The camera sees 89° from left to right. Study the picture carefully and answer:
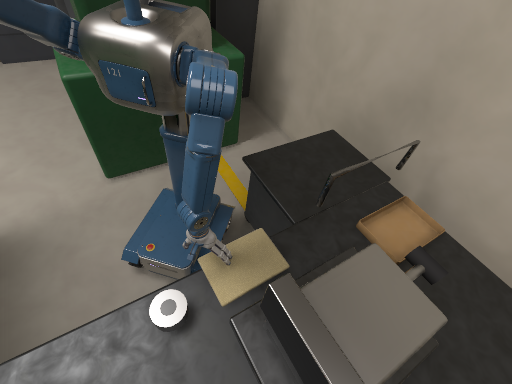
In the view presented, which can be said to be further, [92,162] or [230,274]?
[92,162]

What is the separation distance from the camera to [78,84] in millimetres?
1518

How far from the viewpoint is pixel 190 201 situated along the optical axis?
613 mm

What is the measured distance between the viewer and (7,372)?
2.060 ft

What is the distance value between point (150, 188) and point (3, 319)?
3.653 feet

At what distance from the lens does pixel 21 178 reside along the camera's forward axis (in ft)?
6.57

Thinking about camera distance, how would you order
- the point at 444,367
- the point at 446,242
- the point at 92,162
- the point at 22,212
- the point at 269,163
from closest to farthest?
1. the point at 444,367
2. the point at 446,242
3. the point at 269,163
4. the point at 22,212
5. the point at 92,162

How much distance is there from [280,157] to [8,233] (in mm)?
1835

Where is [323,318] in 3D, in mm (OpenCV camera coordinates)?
(151, 284, 584)

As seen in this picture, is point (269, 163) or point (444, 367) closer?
point (444, 367)

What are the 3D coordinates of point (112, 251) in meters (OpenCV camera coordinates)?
(-0.941, 0.390, 1.707)

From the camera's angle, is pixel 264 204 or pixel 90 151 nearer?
pixel 264 204

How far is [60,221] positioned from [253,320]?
173.0 centimetres

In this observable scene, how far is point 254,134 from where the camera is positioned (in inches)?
106.75

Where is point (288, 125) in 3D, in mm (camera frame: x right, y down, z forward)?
(337, -689, 2697)

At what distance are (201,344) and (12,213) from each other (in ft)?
6.24

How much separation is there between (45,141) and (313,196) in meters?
2.39

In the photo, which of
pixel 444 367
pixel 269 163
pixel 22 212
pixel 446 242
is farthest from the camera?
pixel 22 212

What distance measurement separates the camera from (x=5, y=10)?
0.59 m

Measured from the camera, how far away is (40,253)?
1643mm

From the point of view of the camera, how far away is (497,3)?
112.9 centimetres

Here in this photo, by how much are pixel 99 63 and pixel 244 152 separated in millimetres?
1788

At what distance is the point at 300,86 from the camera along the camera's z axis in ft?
7.72
